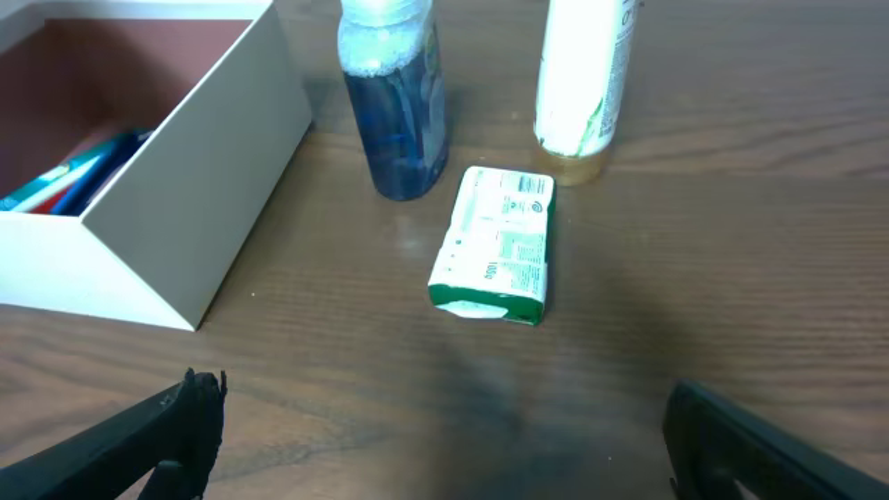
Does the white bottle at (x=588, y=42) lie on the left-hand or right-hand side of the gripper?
Right
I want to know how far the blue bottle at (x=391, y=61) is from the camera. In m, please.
0.220 metres
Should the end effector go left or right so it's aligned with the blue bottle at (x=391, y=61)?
Left
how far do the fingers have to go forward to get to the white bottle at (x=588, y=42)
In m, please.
0.169 metres
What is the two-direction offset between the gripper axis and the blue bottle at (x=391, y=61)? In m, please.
Left: 0.025 metres and up: 0.063 metres
